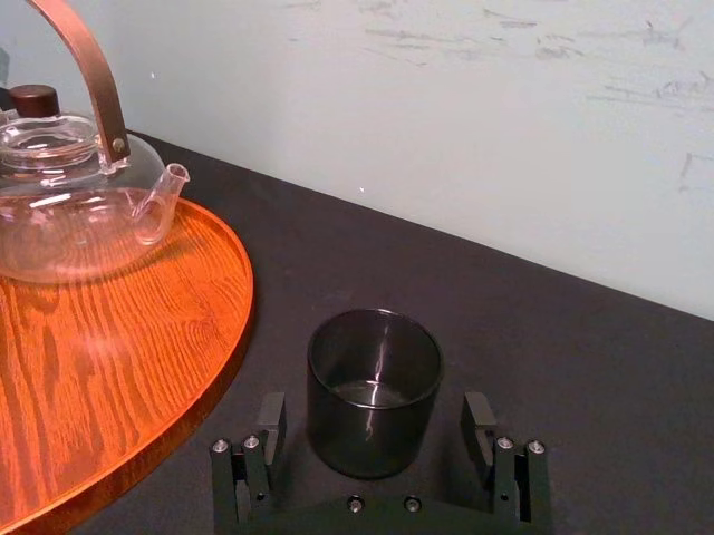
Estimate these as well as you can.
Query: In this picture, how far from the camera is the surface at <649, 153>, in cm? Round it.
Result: 32cm
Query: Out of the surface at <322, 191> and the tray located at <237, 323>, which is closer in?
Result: the tray located at <237, 323>
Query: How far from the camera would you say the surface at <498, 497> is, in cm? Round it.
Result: 14cm
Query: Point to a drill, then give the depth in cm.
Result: no drill visible
